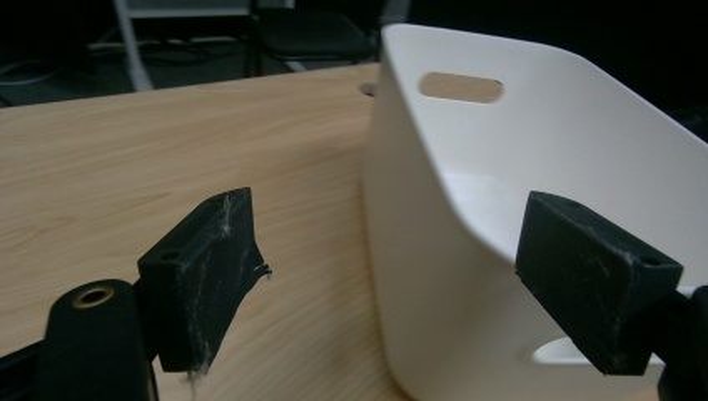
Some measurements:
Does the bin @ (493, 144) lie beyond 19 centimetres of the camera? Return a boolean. true
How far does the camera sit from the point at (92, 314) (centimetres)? 6 centimetres
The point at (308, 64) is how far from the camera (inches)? 74 inches
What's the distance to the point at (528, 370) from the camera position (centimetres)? 17 centimetres
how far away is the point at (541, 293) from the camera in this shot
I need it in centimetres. 9 centimetres
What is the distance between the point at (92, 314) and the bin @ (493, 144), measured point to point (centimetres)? 39 centimetres
